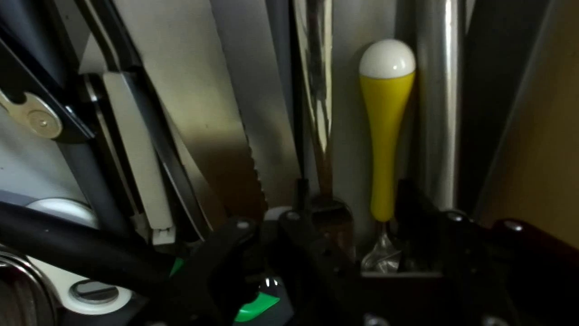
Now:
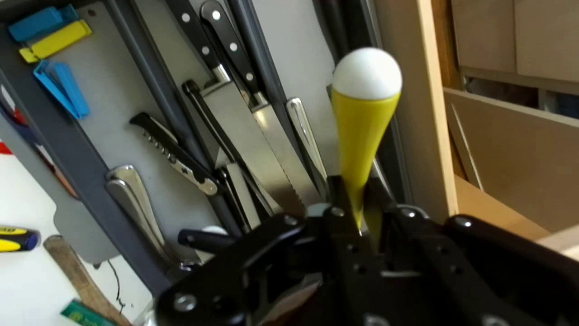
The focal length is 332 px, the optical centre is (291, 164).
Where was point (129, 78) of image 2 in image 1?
out of view
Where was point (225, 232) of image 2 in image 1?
[87, 216]
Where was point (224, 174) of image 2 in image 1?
[92, 96]
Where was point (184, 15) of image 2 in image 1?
out of view
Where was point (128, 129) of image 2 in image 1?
out of view
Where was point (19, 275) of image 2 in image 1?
out of view
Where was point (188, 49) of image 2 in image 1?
out of view
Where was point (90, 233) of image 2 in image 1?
out of view
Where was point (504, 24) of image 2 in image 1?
out of view
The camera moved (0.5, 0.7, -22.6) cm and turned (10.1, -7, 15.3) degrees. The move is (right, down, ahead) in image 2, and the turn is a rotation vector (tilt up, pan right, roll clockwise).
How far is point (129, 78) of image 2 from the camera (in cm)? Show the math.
Match in image 1: out of view, so can't triangulate
Depth by eye ≈ 34.4 cm
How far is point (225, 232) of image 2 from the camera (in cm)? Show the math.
Match in image 1: (87, 216)
Lens distortion: small
With the camera's turn undone = (87, 216) rotated by (-10.1, 7, -15.3) degrees = (157, 320)
Disparity in y = 320 - 232 = 88 px
Pixels from centre = 320 - 164 = 156 px
Depth = (focal length * move down - pixels from centre * move ahead) / disparity = (332 * 0.7 - 156 * (-22.6)) / 88 = (232.4 - (-3525.6)) / 88 = 3758 / 88 = 42.7 cm
